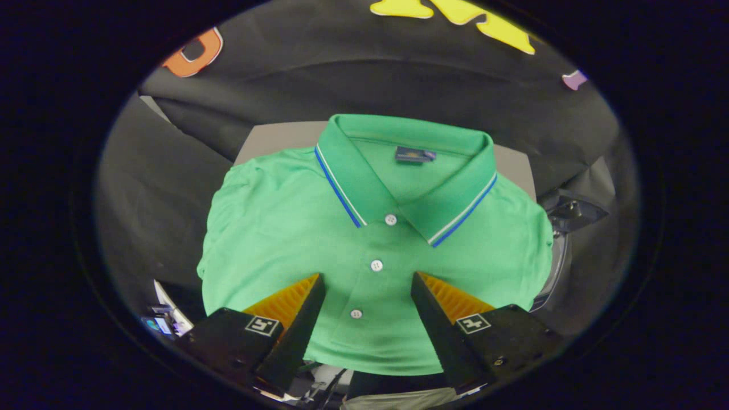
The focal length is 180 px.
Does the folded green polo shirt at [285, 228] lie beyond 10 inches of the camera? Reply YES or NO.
NO.
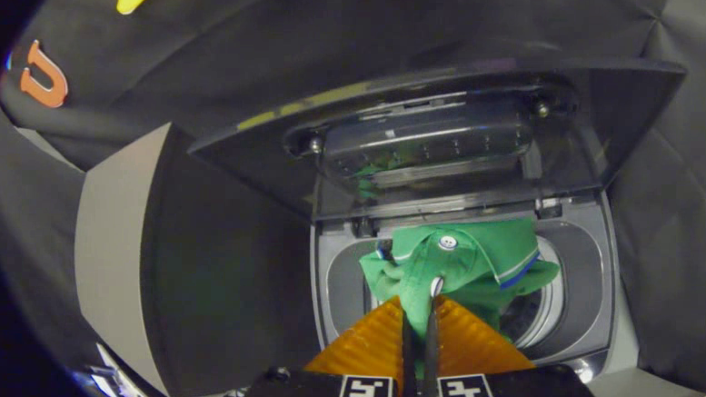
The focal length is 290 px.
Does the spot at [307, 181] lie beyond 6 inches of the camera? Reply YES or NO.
YES.
